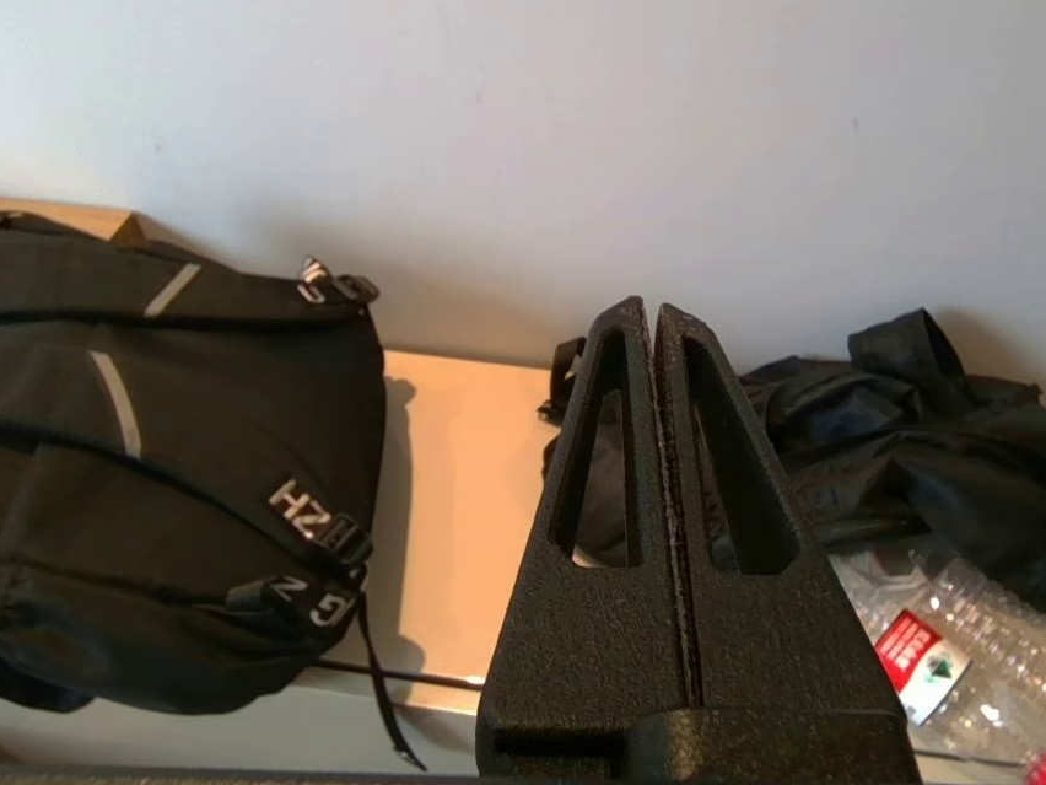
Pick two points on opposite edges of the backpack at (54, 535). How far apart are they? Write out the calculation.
True span: about 31.2 cm
Edges: (23, 705), (109, 238)
Apparent span = sqrt((109 - 23)^2 + (705 - 238)^2) = 475 px
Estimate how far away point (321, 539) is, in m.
0.490
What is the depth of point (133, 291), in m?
0.538
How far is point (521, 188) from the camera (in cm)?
67.0
